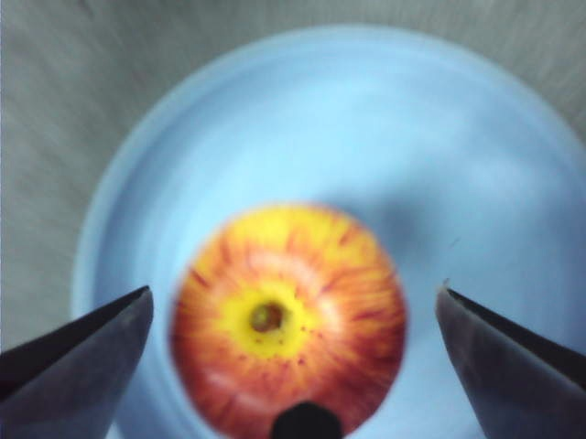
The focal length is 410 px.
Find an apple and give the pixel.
<287, 328>
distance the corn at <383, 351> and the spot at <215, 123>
not found
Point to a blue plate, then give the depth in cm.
<402, 129>, 18.0cm
